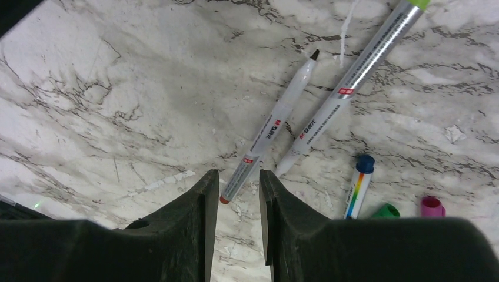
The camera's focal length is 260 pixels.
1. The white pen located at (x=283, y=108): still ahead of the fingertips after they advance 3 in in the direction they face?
No.
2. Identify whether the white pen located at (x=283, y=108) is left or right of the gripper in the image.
Right.
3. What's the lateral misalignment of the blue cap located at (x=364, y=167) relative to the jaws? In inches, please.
2.9 in right.
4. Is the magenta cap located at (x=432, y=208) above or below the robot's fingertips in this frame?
Below.
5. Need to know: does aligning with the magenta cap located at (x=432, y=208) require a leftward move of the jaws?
No.
